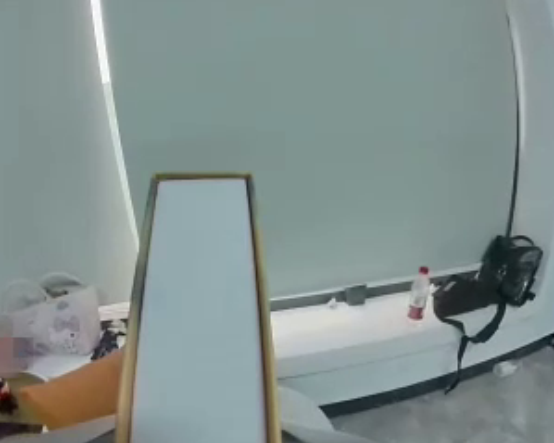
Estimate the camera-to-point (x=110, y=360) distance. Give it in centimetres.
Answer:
49.9cm from the camera.
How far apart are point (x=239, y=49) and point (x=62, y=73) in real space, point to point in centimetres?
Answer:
Best guess: 59.2cm.
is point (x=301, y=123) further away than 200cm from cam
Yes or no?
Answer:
no
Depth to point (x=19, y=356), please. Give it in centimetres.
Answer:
Somewhere near 67.0cm.
